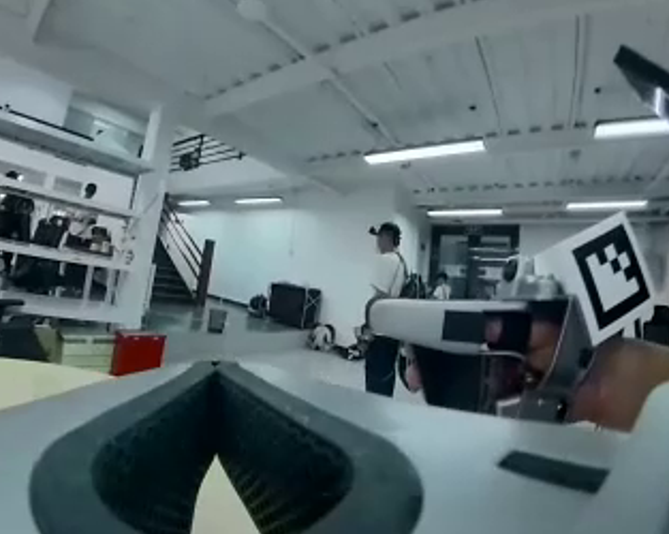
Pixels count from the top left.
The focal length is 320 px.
### 4 m: is the surface at column 193, row 107 farther than that from the camera?
no

### What is the depth separation between the surface at column 432, row 20 and the surface at column 283, row 285, the farther of the two?
Roughly 3.81 m.

### Who is nearer to the camera, the surface at column 355, row 308 or the surface at column 182, row 105?
It's the surface at column 182, row 105.

